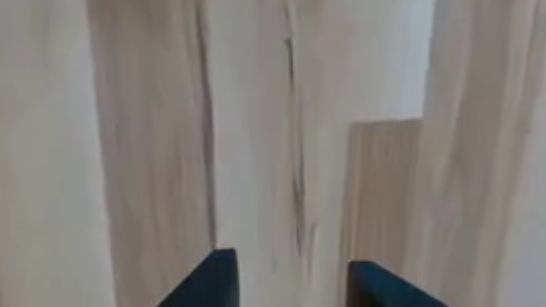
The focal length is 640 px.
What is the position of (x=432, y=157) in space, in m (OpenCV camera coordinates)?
(0.069, 0.002, 0.281)

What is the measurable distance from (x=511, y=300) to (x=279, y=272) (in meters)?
0.122

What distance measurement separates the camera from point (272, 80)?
0.253 meters

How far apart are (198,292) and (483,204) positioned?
0.771 ft

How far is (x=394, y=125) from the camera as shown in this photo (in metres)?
0.272

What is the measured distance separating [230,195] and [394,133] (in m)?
0.074

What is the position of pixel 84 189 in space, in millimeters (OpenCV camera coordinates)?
(-75, 14, 252)

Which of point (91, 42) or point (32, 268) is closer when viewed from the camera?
point (91, 42)

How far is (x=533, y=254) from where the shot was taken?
31.4 cm

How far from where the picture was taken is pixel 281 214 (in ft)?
0.904

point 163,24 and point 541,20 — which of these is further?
point 541,20

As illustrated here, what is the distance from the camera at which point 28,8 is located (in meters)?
0.223

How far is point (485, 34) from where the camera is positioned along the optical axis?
0.870 feet

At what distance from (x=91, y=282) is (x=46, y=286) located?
19 mm

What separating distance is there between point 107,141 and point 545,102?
0.186m

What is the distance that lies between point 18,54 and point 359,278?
175 millimetres

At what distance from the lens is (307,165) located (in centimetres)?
27.0

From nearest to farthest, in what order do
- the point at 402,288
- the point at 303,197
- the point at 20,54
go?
1. the point at 402,288
2. the point at 20,54
3. the point at 303,197

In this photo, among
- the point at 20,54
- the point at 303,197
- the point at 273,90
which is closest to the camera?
the point at 20,54

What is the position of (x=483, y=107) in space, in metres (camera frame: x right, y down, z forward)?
(0.090, -0.019, 0.278)

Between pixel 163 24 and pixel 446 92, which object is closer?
pixel 163 24

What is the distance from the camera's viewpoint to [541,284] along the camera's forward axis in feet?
1.055

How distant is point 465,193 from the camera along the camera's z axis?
0.292 metres
